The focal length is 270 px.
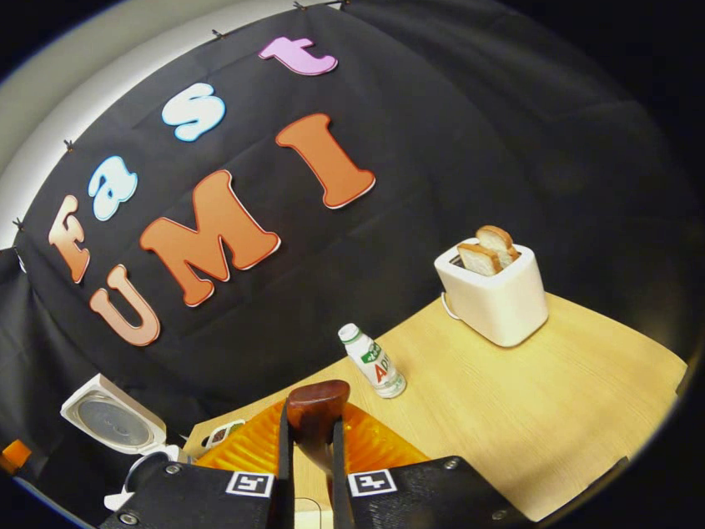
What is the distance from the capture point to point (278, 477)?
0.06 metres

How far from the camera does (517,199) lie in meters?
0.76

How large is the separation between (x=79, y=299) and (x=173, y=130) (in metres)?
0.78

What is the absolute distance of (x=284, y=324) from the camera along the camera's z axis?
0.75 meters

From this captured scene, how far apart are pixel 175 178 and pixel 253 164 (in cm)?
24.1

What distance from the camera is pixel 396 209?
28.42 inches

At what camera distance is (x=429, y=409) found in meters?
0.38

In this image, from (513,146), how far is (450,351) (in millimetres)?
745

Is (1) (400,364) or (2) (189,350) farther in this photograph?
(2) (189,350)

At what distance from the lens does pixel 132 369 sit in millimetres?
686

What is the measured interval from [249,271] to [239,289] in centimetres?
7.0

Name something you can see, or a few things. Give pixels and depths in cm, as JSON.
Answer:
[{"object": "spoon", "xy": [315, 414], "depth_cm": 10.2}]

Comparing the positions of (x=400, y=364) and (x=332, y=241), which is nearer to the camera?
(x=400, y=364)

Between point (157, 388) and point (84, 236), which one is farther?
point (157, 388)

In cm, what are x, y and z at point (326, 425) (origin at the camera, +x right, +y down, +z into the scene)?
(-0.9, 8.5, 10.4)

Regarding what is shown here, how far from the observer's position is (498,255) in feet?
1.33

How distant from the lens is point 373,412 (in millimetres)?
449

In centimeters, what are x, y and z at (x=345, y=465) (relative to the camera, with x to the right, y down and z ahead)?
(0.2, 8.0, 7.1)
